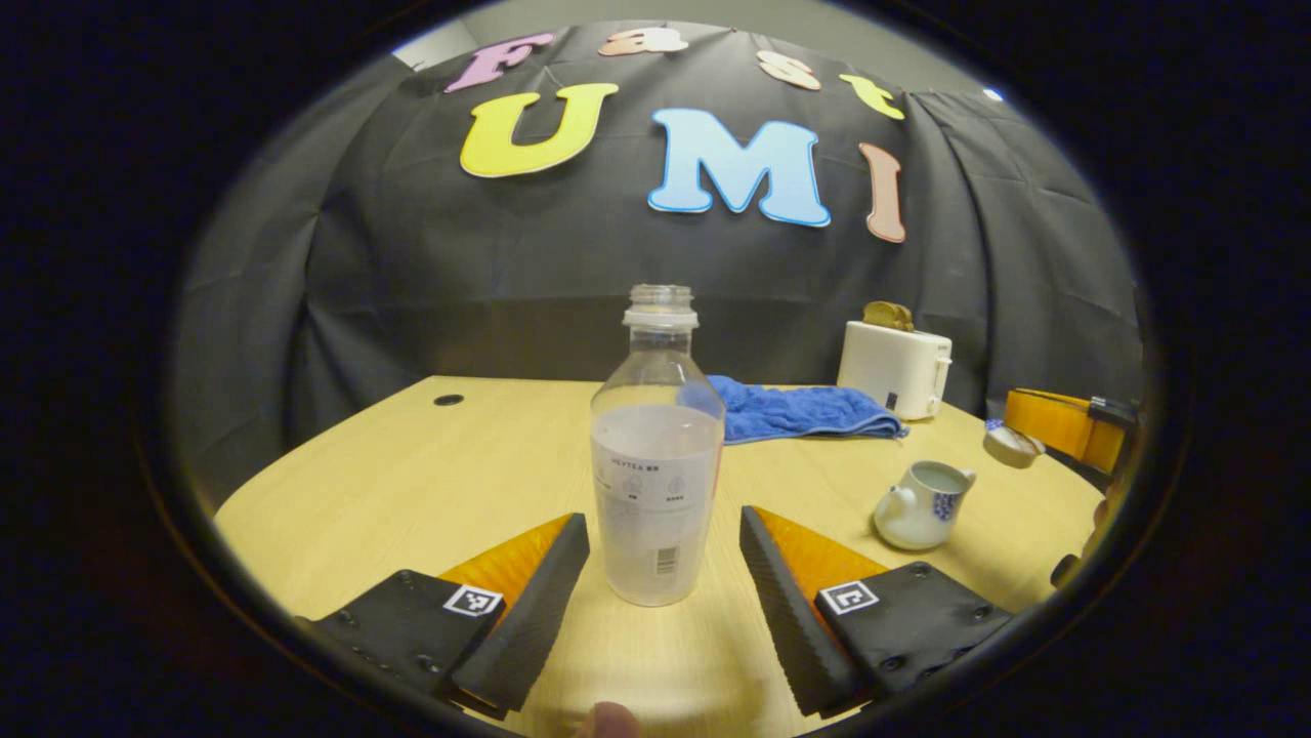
Query: Do you know how wide the bottle near [658, 406] is? I need it in centimetres.
Result: Probably around 5.7 cm.
Query: Tell me which of the bottle near [658, 406] and the white toaster near [894, 360] is more distant from the lens.
Result: The white toaster is farther.
